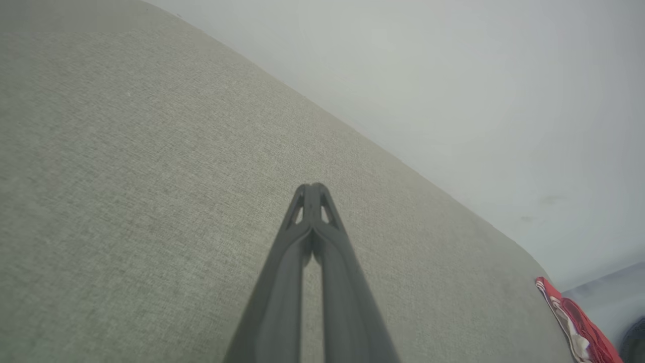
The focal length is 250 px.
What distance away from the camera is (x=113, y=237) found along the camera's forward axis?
14.9 centimetres

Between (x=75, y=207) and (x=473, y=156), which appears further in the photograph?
(x=473, y=156)

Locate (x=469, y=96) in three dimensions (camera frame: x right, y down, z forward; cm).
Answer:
(34.9, -18.1, 57.8)

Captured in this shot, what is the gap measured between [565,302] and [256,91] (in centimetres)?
68.1

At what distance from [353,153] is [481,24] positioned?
40.5 centimetres

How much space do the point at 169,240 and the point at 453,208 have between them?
47.1 centimetres

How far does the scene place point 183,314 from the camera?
0.146m

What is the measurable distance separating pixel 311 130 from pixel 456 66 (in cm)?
40.6

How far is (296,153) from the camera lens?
0.298 metres

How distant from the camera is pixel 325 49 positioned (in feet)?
1.843

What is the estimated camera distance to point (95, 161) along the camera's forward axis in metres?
0.168

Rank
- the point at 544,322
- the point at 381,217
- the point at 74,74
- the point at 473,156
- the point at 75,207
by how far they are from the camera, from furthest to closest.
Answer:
the point at 473,156, the point at 544,322, the point at 381,217, the point at 74,74, the point at 75,207

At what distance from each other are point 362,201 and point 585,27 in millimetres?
616

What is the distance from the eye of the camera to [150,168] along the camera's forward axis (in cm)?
18.7

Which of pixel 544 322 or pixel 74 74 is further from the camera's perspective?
pixel 544 322

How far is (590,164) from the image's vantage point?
0.628 meters

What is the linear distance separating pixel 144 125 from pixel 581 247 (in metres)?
1.239

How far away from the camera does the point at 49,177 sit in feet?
0.482

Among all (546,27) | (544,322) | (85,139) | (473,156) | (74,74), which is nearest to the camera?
(85,139)

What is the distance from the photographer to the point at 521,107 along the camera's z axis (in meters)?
0.576

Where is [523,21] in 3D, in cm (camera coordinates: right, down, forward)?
(41.0, -30.8, 47.9)

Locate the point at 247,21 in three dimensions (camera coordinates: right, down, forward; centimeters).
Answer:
(-16.9, -34.2, 55.1)

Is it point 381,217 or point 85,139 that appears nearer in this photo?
point 85,139
